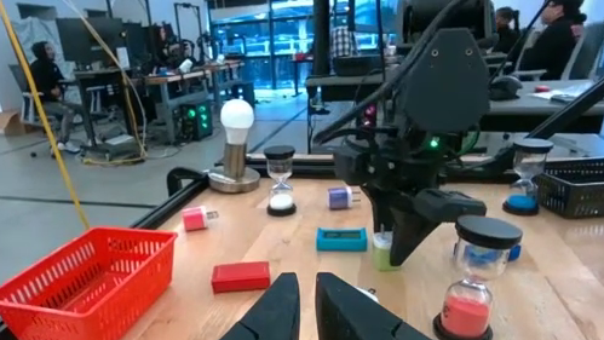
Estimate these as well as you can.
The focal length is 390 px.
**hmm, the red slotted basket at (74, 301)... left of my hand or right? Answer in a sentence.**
That's left.

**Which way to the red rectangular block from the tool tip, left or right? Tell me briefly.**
Left, I think.

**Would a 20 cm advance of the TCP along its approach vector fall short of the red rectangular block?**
Yes

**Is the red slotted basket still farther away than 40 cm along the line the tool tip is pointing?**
No

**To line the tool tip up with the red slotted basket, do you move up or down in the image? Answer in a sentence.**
The answer is down.

